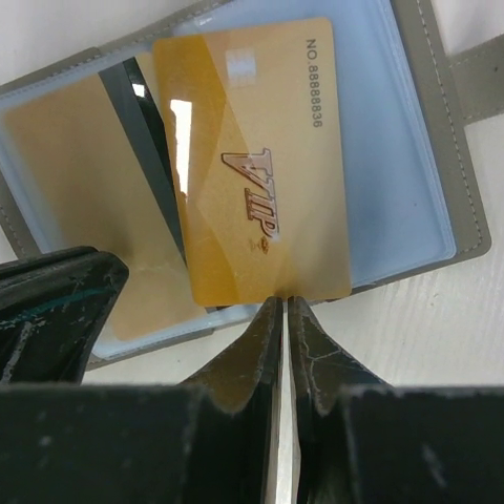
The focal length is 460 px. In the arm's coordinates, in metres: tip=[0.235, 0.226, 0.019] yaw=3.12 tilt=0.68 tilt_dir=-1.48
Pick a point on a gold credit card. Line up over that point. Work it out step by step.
Gold credit card: pixel (246, 79)
Spot straight below the gripper: (288, 291)
Gap right in the image ≈ -0.011 m
Gap up in the image ≈ 0.071 m
Image right, in the arm's axes = (cos(yaw), sin(yaw)) = (cos(3.12), sin(3.12)) = (-1.000, 0.022)
Image up, in the arm's axes = (-sin(yaw), cos(yaw)) = (-0.022, -1.000)
Move = gap right × image right + gap up × image up = -0.011 × (-1.000, 0.022) + 0.071 × (-0.022, -1.000) = (0.009, -0.071) m
New position = tip + move = (0.235, 0.226) + (0.009, -0.071) = (0.244, 0.155) m
Length of the move = √(0.009² + (-0.071)²) = 0.072 m
Lined up already (within 0.02 m)? 0.072 ≥ 0.02, so no
